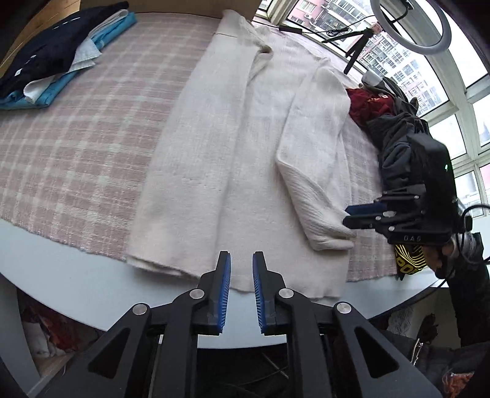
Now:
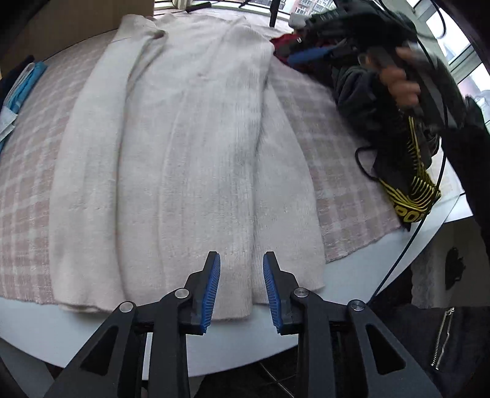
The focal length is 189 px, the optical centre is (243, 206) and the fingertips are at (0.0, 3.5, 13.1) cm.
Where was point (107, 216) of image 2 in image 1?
[220, 198]
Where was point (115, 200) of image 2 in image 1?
[226, 187]
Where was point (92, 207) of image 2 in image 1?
[208, 185]
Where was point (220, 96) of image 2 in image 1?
[310, 134]
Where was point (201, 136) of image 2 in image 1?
[296, 164]
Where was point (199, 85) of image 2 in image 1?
[296, 117]
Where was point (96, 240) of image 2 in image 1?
[206, 215]
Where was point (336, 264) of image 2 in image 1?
[350, 285]
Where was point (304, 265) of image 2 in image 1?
[331, 279]
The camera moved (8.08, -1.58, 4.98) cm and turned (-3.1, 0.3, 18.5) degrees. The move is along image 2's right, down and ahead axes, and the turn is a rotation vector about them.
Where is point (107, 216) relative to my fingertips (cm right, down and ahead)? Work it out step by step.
In image 1: (220, 198)
Lens distortion: too large to triangulate
Depth ≈ 12.3 cm
Right of the camera ≈ -10.9 cm
Down from the camera ≈ 0.8 cm
From the fingertips = (right, down, depth) - fingertips = (-10.9, 0.8, 12.3) - (0.0, 3.5, 13.1) = (-10.9, -2.7, -0.8) cm
Would the fingertips close on that exact spot? no
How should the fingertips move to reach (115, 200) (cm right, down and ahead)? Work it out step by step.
In image 1: (226, 187)
Lens distortion: too large to triangulate
Depth ≈ 13.2 cm
Right of the camera ≈ -10.7 cm
Down from the camera ≈ -0.5 cm
From the fingertips = (right, down, depth) - fingertips = (-10.7, -0.5, 13.2) - (0.0, 3.5, 13.1) = (-10.7, -4.0, 0.1) cm
Would the fingertips close on that exact spot? no
